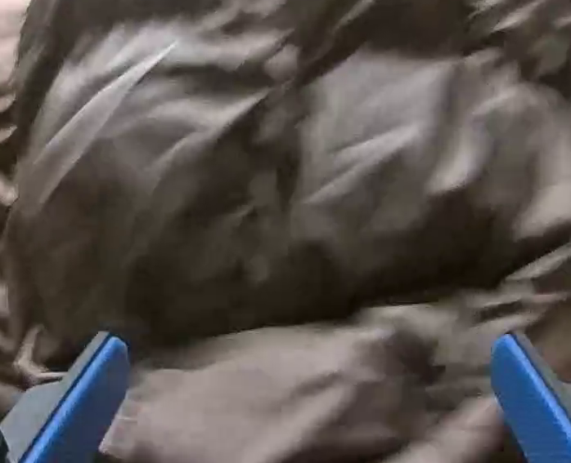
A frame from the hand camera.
Operator: Which sits closer to the camera, point (237, 305) or point (565, 400), in this frame?
Robot: point (565, 400)
Operator: Which sits closer to the camera, point (357, 225) or point (522, 374), in this frame?
Robot: point (522, 374)
Operator: What's the spatial distance between point (7, 117) and point (487, 14)?
Robot: 0.267 m
Operator: Report the point-to-point distance between point (258, 86) and point (357, 225).
Robot: 0.075 m
Operator: Looking at this photo, what's the depth of point (487, 14)?
Robot: 0.233 m
Operator: For this image, is point (258, 86) less than 0.17 m away from the camera? Reply YES or NO.
Robot: NO
Operator: Depth estimate for point (7, 117), please.
Robot: 0.243 m
